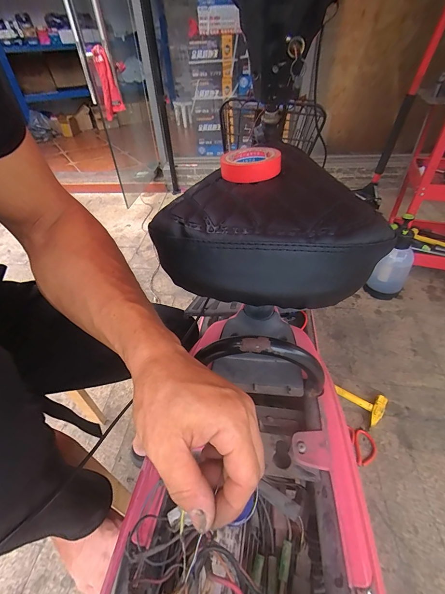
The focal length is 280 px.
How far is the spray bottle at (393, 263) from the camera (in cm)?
114.6
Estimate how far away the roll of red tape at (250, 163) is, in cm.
26.4
